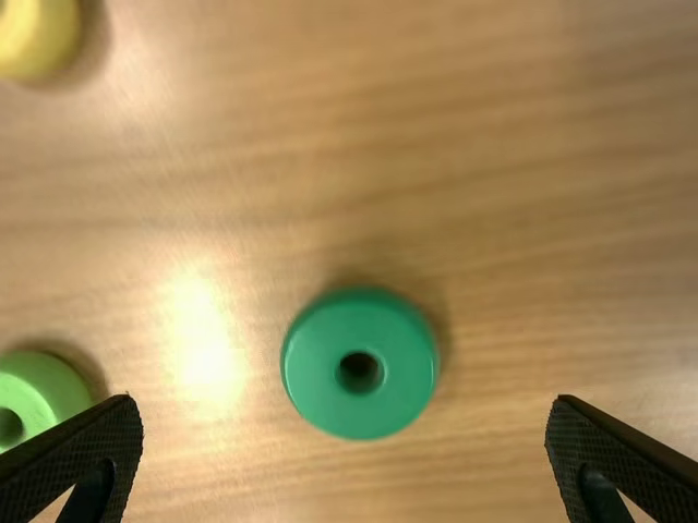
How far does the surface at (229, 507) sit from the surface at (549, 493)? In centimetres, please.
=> 13.7 centimetres
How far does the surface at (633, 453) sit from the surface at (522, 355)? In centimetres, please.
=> 10.1 centimetres
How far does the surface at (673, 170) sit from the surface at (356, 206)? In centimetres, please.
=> 11.2 centimetres
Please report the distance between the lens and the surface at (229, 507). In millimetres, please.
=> 187 millimetres
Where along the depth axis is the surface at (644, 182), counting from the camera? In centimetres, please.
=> 14.9 centimetres
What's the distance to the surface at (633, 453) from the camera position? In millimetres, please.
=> 66 millimetres
